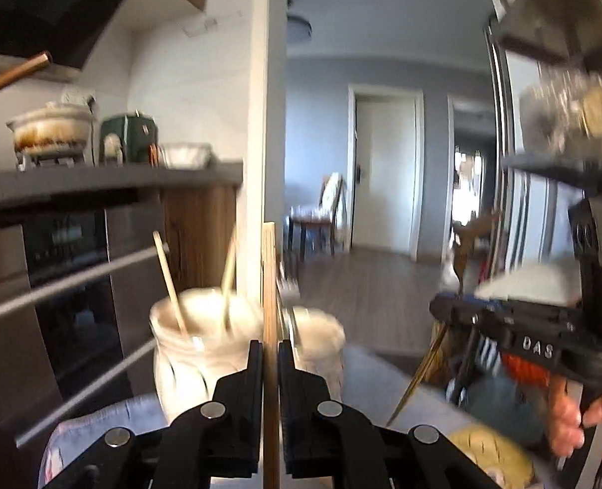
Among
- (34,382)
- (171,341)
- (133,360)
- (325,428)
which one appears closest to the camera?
(325,428)

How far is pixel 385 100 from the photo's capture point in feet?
11.613

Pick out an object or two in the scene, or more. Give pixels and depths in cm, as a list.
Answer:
- single wooden chopstick (270, 299): 14.1 cm
- steel oven (23, 273): 32.7 cm

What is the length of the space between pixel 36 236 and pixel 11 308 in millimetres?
131

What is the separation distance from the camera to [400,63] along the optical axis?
10.660ft

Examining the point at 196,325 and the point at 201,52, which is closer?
the point at 196,325

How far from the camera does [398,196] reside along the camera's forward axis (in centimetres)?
372.0

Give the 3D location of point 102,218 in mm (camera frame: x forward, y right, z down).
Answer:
(506, -381, -60)

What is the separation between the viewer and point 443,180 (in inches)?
134.49

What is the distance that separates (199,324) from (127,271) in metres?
0.456

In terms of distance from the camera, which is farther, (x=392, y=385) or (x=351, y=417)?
(x=392, y=385)

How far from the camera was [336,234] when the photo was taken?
11.387ft

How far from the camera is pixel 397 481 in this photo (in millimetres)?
60

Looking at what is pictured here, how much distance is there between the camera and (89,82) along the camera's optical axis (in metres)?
0.908

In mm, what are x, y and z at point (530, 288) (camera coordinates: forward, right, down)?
(526, 506, 76)

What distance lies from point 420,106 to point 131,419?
13.002 feet

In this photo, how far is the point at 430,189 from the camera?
3.473 metres

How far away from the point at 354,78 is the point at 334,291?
271.4cm
